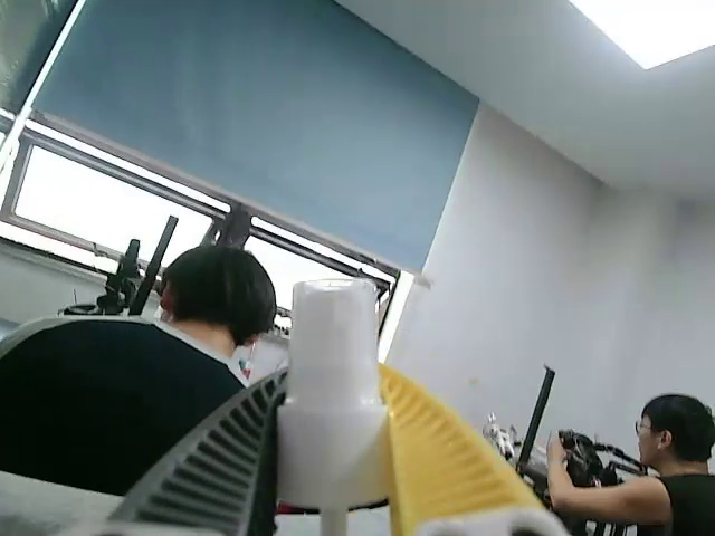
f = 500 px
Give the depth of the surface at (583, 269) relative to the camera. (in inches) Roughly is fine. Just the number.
111
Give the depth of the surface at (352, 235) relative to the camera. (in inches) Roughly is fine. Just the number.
83
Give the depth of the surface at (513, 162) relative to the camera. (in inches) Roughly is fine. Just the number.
101
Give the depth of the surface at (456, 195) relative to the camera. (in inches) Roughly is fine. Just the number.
95
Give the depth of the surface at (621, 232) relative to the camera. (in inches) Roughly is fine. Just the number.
108
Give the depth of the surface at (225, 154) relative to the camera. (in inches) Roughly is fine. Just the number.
74
